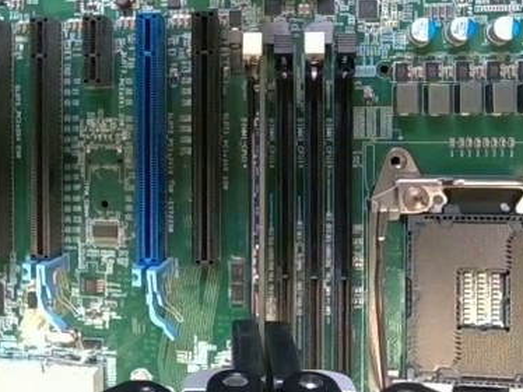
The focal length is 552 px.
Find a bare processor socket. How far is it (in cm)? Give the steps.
Location: (484, 293)
Endpoints: (484, 217), (484, 381)
Apparent size = 381 - 217 = 164 px
Actual size ≈ 5.7 cm
Distance = focal length × actual size / apparent size = 552 × 5.7 / 164 = 19.2 cm
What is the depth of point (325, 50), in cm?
19.4
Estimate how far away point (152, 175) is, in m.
0.198
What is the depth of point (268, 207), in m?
0.198
